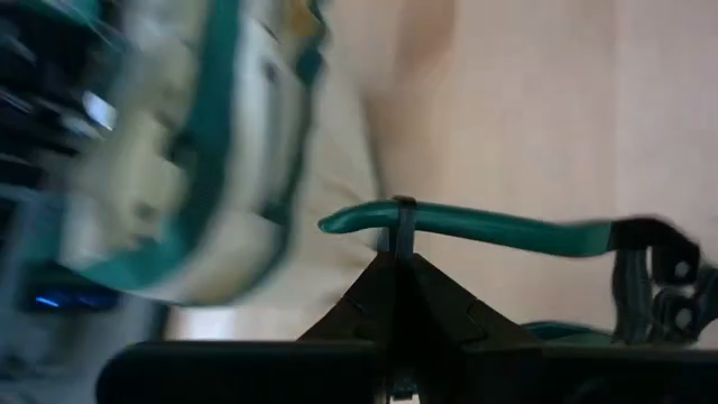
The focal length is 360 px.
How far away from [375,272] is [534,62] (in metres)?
0.189

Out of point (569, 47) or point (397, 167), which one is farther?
point (397, 167)

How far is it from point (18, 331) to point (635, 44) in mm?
3315

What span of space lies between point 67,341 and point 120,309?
0.609m

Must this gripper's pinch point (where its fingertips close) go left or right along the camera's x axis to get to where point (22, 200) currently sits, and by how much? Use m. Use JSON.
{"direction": "left", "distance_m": 1.928}

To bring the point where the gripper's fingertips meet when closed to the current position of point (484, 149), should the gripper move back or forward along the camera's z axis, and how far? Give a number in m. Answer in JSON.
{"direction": "forward", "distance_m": 0.111}

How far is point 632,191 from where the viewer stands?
17.0 centimetres

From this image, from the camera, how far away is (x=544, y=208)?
192 mm

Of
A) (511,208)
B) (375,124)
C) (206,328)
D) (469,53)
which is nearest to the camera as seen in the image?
(511,208)

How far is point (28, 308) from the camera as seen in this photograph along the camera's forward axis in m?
2.113

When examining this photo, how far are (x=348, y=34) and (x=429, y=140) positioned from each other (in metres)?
0.146

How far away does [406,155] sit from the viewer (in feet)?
0.831

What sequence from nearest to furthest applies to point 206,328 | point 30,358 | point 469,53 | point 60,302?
point 469,53 → point 206,328 → point 60,302 → point 30,358

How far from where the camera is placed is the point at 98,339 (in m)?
2.415

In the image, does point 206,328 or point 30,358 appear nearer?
point 206,328

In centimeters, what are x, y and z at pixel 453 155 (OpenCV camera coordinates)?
(5.8, -3.2, 23.1)

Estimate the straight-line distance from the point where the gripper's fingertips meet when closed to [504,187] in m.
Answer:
0.124

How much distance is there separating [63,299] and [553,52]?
2.864m

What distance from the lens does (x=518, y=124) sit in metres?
0.211

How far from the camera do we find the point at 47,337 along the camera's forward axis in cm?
245.2

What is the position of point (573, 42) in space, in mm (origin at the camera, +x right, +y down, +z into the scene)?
(120, -92, 203)

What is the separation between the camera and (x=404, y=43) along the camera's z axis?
0.920 ft

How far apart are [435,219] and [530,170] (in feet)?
0.419

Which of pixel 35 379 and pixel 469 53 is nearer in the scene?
pixel 469 53

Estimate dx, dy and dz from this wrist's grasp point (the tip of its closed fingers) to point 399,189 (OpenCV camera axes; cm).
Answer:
(1.6, -3.1, 14.0)

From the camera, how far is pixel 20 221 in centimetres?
204.3

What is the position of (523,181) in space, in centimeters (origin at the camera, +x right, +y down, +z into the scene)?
(9.0, -1.4, 20.2)
